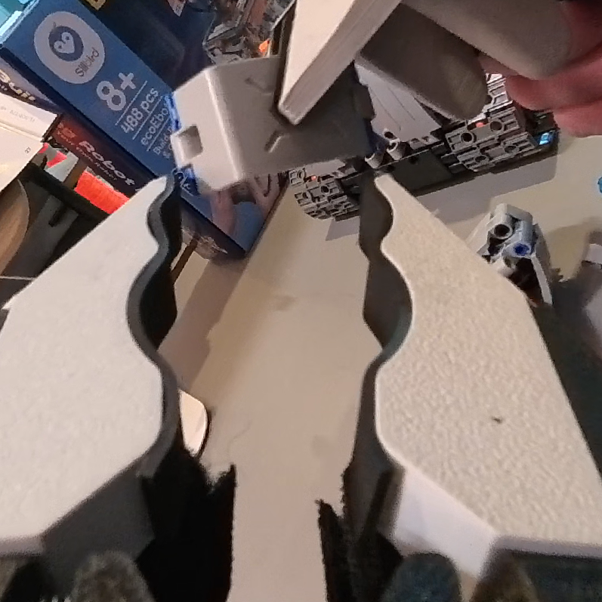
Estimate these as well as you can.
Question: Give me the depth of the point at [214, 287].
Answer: Around 0.483 m.

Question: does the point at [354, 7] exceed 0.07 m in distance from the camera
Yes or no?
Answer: Yes.

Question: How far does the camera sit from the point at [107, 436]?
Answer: Around 0.073 m.

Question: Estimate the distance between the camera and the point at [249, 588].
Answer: Around 0.293 m.

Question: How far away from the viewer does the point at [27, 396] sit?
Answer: Around 0.078 m.

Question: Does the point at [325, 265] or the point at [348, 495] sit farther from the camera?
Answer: The point at [325, 265].

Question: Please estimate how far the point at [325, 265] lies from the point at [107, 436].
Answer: Around 0.325 m.

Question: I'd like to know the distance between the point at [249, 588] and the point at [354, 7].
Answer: Around 0.260 m.

